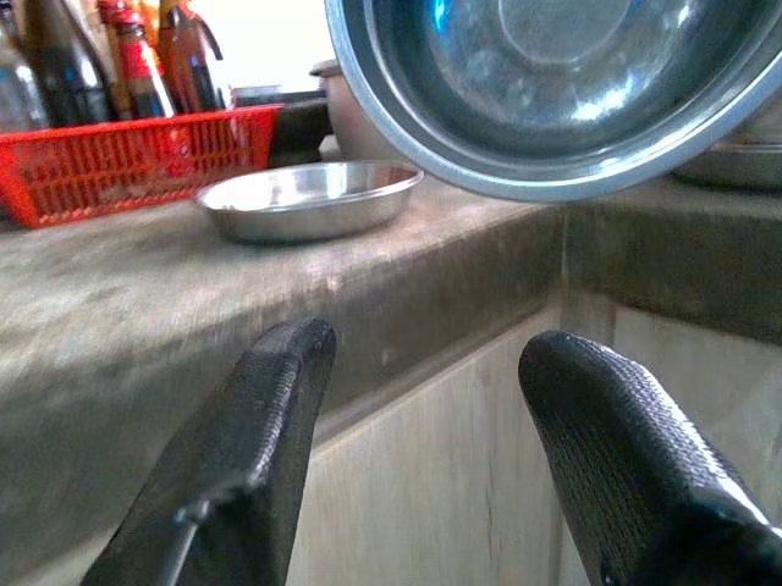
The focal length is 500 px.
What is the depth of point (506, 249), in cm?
36.7
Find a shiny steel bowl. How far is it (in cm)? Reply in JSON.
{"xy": [357, 198], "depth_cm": 33.1}
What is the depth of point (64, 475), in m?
0.199
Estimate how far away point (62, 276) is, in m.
0.317
